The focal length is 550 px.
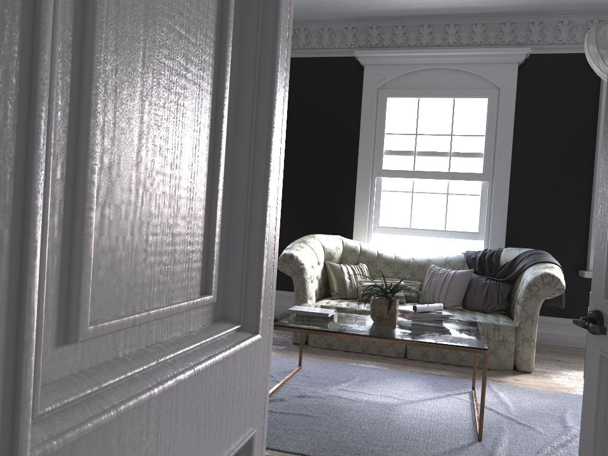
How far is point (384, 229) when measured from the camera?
7.07 metres

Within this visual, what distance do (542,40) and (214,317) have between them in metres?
6.92

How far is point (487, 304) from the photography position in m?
5.69

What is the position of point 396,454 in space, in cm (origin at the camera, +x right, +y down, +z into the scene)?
(51, 125, 304)

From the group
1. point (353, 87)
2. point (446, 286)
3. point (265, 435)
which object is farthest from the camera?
point (353, 87)

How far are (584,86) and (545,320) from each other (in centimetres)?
281

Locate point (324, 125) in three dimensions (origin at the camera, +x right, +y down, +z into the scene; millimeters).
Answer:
(269, -1354, 7348)

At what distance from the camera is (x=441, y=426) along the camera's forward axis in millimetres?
3516

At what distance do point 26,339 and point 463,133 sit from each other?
6.87m

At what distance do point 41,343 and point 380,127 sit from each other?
22.4 ft

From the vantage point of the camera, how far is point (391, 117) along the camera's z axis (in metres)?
7.04

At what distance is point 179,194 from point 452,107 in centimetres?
660

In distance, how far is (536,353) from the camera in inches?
236

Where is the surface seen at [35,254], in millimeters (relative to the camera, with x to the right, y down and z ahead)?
(-197, 20, 406)

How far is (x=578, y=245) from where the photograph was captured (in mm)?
6543

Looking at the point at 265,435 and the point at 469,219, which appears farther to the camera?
the point at 469,219

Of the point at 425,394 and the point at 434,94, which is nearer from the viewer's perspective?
the point at 425,394

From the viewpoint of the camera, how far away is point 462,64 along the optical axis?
6.77 meters

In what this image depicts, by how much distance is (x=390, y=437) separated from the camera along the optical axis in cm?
328

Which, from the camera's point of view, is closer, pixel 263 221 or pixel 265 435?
pixel 263 221

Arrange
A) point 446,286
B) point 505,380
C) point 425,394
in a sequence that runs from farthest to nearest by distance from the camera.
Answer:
1. point 446,286
2. point 505,380
3. point 425,394

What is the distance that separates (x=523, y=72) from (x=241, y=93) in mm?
6670

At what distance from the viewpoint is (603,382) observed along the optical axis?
67.2 inches
